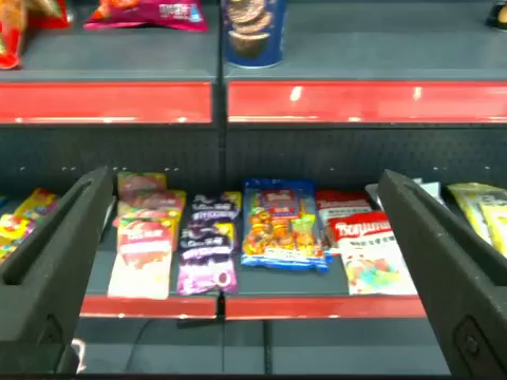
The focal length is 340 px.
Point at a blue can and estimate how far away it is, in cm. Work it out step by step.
Pixel: (254, 32)
Edge pixels: (227, 33), (281, 33)
Size in pixels = 281 − 227 = 54 px
True size ≈ 5.4 cm
Depth = focal length × true size / size in pixels = 340 × 5.4 / 54 = 34.0 cm
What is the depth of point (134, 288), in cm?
62.4
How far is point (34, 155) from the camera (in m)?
0.767
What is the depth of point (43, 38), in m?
0.437
